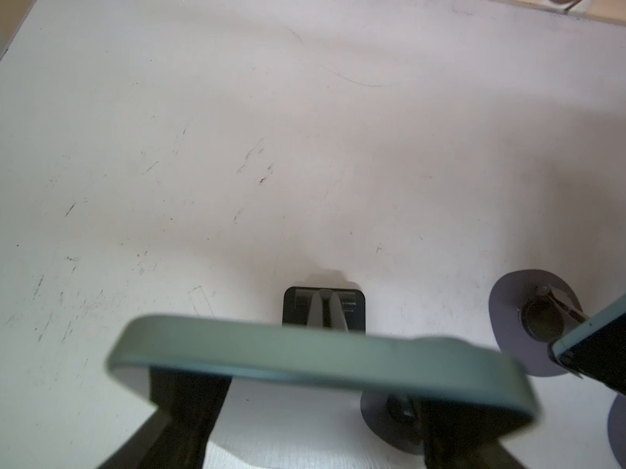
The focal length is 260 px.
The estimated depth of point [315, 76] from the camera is twenty-eight centimetres.
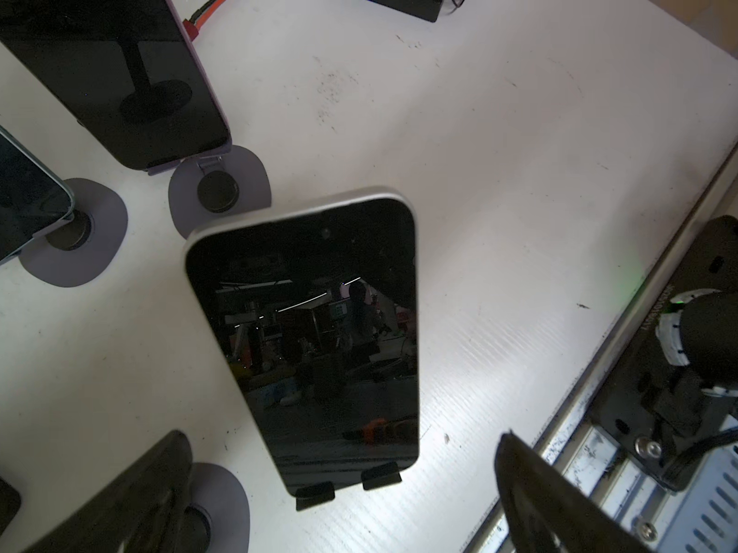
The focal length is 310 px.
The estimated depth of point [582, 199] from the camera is twenty-eight centimetres.
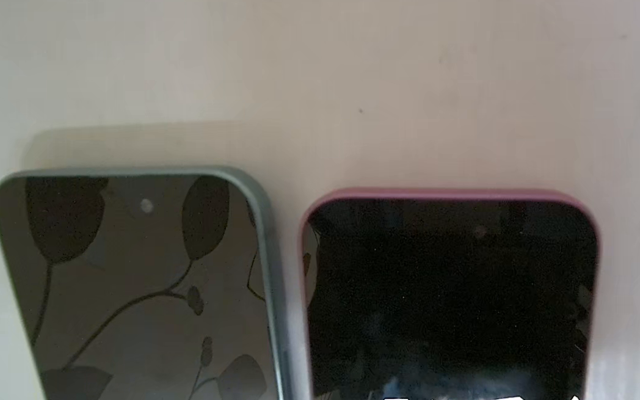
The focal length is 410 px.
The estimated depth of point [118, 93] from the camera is twelve centimetres.
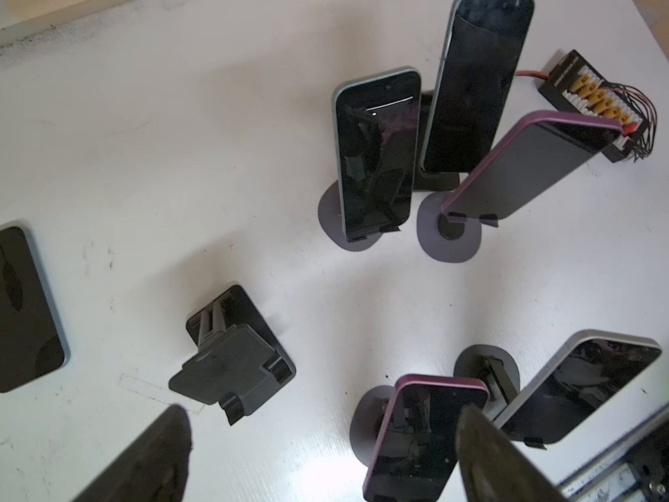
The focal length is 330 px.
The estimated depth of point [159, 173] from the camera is thirty-seven centimetres.
